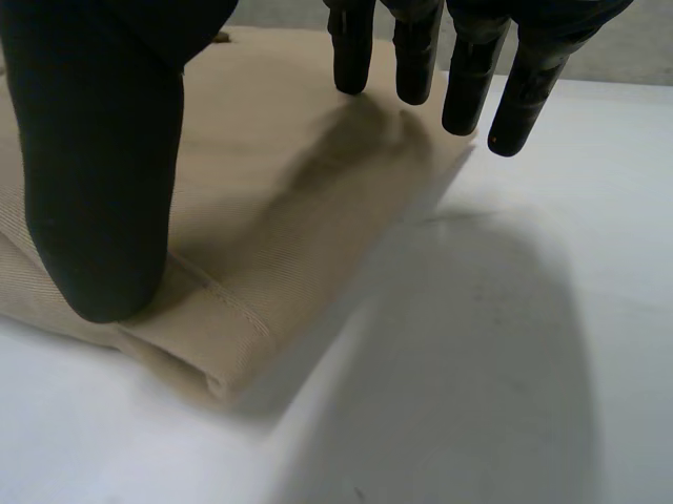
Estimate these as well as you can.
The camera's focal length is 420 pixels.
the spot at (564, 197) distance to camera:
22 cm.
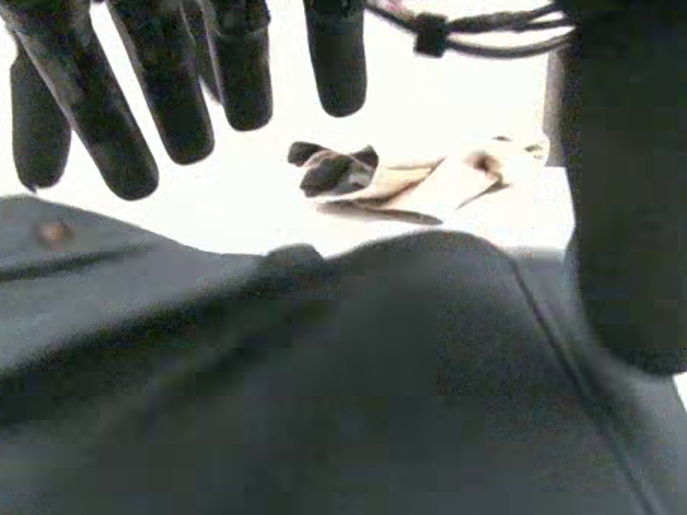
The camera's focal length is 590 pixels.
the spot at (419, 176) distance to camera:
54 cm.
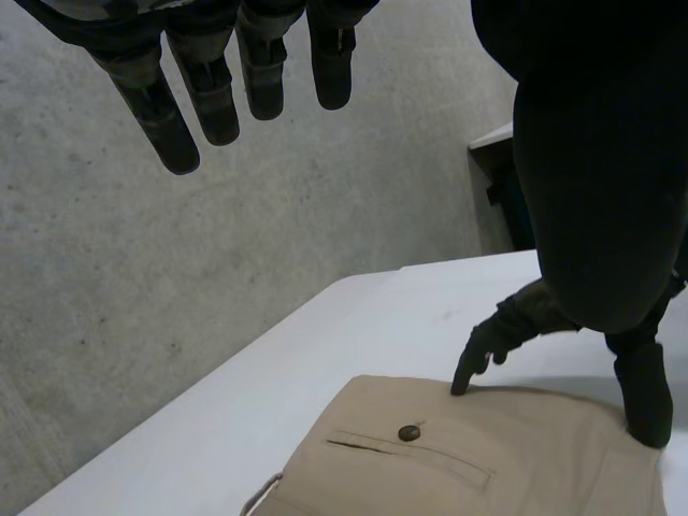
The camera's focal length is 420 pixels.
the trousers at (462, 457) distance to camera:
32 cm.
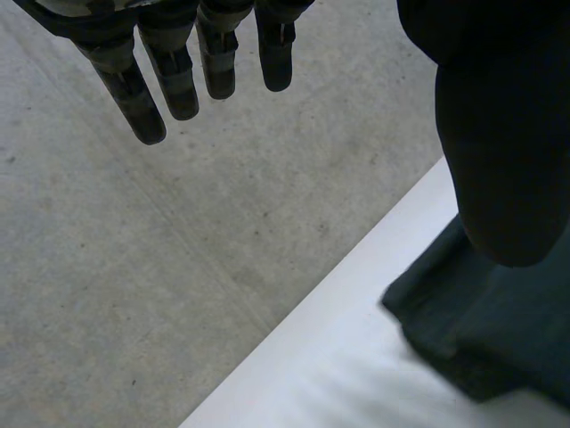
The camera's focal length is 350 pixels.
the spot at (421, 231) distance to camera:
51 cm.
